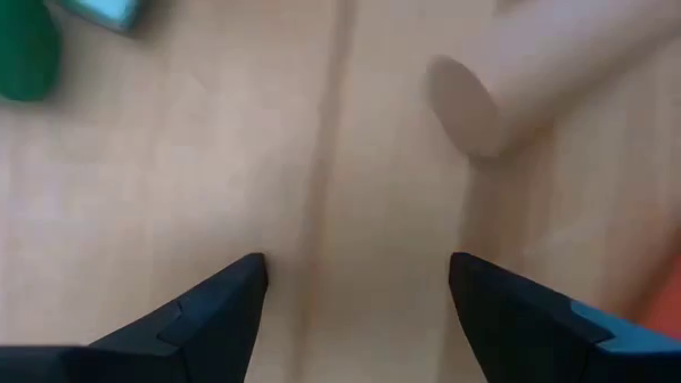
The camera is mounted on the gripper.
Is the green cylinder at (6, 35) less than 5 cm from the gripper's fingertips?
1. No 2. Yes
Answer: 1
